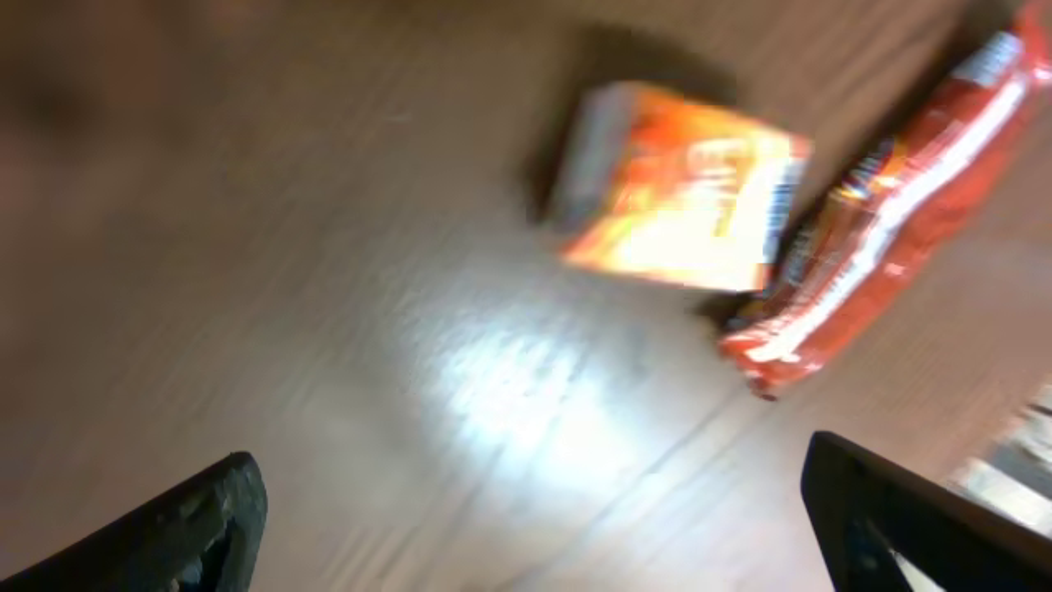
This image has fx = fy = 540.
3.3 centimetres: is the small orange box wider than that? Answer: Yes.
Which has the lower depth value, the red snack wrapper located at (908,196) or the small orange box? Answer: small orange box
